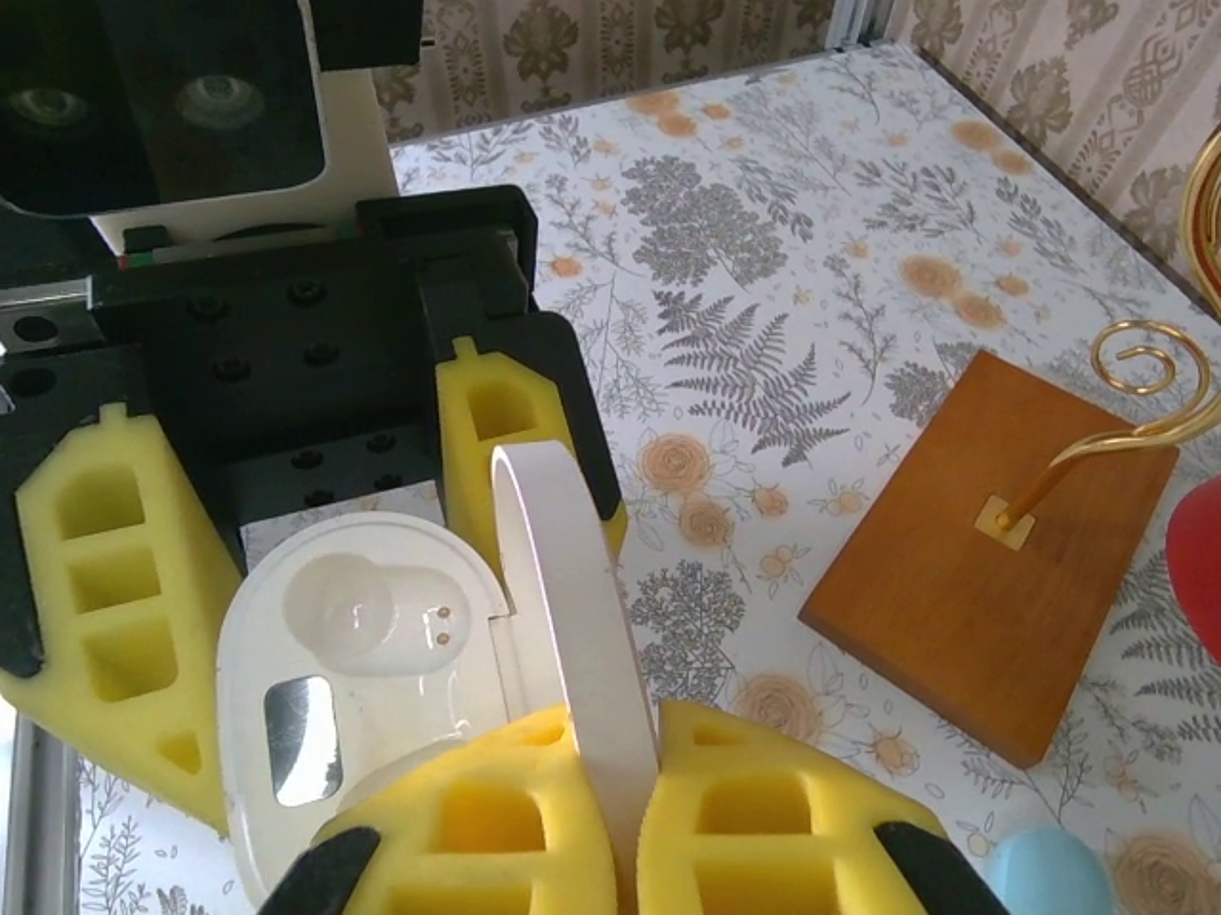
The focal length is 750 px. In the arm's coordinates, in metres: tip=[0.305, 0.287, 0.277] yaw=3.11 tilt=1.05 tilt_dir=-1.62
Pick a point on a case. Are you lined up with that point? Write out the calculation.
Case: pixel (363, 649)
Where the gripper would land, going straight down: (625, 740)
Gap right in the image ≈ -0.035 m
Gap up in the image ≈ 0.014 m
Image right, in the arm's axes = (cos(yaw), sin(yaw)) = (cos(3.11), sin(3.11)) = (-1.000, 0.032)
Image up, in the arm's axes = (-sin(yaw), cos(yaw)) = (-0.032, -1.000)
Move = gap right * image right + gap up * image up = -0.035 * (-1.000, 0.032) + 0.014 * (-0.032, -1.000) = (0.035, -0.015) m
New position = tip + move = (0.305, 0.287) + (0.035, -0.015) = (0.340, 0.272) m
Distance to move = sqrt(0.035^2 + (-0.015)^2) = 0.038 m
Lined up (within 0.02 m)? 0.038 >= 0.02, so no
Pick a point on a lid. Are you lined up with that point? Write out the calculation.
Lid: pixel (573, 610)
Where the gripper would land, going straight down: (625, 740)
Gap right in the image ≈ -0.006 m
Gap up in the image ≈ 0.007 m
Image right, in the arm's axes = (cos(yaw), sin(yaw)) = (cos(3.11), sin(3.11)) = (-1.000, 0.032)
Image up, in the arm's axes = (-sin(yaw), cos(yaw)) = (-0.032, -1.000)
Move = gap right * image right + gap up * image up = -0.006 * (-1.000, 0.032) + 0.007 * (-0.032, -1.000) = (0.006, -0.007) m
New position = tip + move = (0.305, 0.287) + (0.006, -0.007) = (0.311, 0.280) m
Distance to move = sqrt(0.006^2 + (-0.007)^2) = 0.009 m
Lined up (within 0.02 m)? 0.009 < 0.02, so yes
